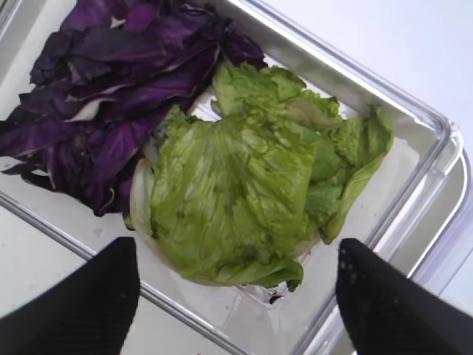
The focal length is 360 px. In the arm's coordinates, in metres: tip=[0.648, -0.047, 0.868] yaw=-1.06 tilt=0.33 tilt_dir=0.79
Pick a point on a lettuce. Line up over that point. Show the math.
Lettuce: pixel (244, 192)
Spot straight below the gripper: (248, 224)
Gap right in the picture: about -0.001 m
Gap up in the picture: about 0.016 m
Picture right, in the arm's axes = (cos(yaw), sin(yaw)) = (cos(-1.06), sin(-1.06)) = (0.489, -0.872)
Picture up, in the arm's axes = (-sin(yaw), cos(yaw)) = (0.872, 0.489)
Move = gap right * picture right + gap up * picture up = -0.001 * (0.489, -0.872) + 0.016 * (0.872, 0.489) = (0.013, 0.009) m
New position = tip + move = (0.648, -0.047) + (0.013, 0.009) = (0.661, -0.038) m
Distance to move = sqrt(0.013^2 + 0.009^2) = 0.016 m
Already lined up (within 0.02 m)? 0.016 < 0.02, so yes
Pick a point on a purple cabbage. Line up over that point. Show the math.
Purple cabbage: pixel (111, 88)
Spot straight below the gripper: (248, 224)
Gap right in the picture: about -0.067 m
Gap up in the picture: about 0.066 m
Picture right, in the arm's axes = (cos(yaw), sin(yaw)) = (cos(-1.06), sin(-1.06)) = (0.489, -0.872)
Picture up, in the arm's axes = (-sin(yaw), cos(yaw)) = (0.872, 0.489)
Move = gap right * picture right + gap up * picture up = -0.067 * (0.489, -0.872) + 0.066 * (0.872, 0.489) = (0.025, 0.091) m
New position = tip + move = (0.648, -0.047) + (0.025, 0.091) = (0.673, 0.044) m
Distance to move = sqrt(0.025^2 + 0.091^2) = 0.094 m
Already lined up (within 0.02 m)? 0.094 >= 0.02, so no
